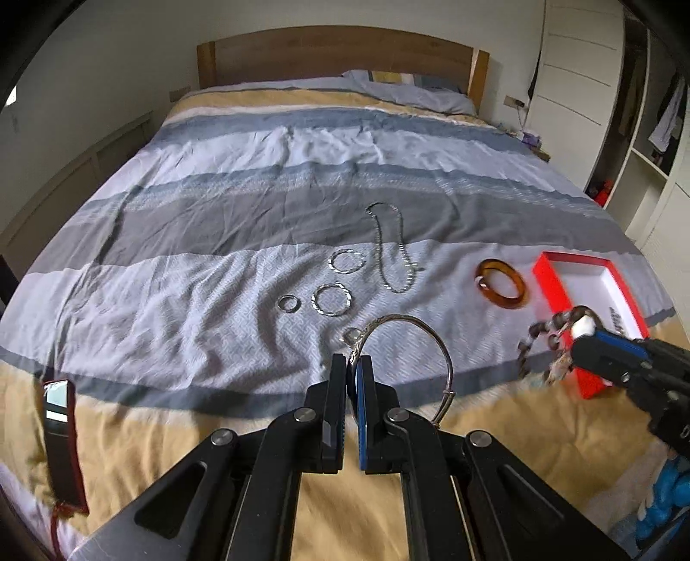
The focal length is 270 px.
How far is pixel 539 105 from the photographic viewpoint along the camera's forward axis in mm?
1209

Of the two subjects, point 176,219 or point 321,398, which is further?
point 176,219

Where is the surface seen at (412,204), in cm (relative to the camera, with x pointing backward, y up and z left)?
(-40.5, 14.4, -10.1)

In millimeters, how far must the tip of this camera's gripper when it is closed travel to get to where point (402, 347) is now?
119

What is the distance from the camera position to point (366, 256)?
12.33 inches

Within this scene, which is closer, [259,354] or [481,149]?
[259,354]

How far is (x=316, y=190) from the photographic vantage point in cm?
41.3

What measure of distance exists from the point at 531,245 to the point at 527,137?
66.54 inches

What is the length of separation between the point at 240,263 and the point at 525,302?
1.172ft

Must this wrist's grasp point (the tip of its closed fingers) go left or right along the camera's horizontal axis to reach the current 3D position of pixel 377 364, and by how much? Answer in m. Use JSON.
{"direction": "right", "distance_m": 0.024}

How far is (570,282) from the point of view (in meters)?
0.314

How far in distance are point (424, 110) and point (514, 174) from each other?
78.7cm

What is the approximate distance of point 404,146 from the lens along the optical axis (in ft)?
2.019

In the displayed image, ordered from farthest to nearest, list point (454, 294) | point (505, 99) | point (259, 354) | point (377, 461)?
point (505, 99)
point (454, 294)
point (259, 354)
point (377, 461)

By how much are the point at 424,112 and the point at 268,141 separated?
34.92 inches

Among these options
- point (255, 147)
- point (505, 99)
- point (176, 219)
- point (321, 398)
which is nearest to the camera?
point (321, 398)

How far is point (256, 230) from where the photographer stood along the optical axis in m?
0.336

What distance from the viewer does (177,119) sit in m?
0.816

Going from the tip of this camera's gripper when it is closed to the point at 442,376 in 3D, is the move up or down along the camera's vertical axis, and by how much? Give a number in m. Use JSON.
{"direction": "down", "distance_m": 0.039}

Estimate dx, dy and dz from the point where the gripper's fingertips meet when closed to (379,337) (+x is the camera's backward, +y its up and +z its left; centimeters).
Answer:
(-11.4, -0.6, -2.7)

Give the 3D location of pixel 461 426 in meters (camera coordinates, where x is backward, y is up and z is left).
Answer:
(-0.189, -0.111, -0.093)

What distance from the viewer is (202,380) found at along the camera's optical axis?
193mm

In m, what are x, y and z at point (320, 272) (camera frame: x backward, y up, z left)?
(-0.292, 0.023, 0.033)

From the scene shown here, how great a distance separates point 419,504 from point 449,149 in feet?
2.636

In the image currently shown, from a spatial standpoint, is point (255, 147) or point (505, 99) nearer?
point (255, 147)

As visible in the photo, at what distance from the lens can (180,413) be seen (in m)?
0.169

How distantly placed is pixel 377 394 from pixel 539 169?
98.5 centimetres
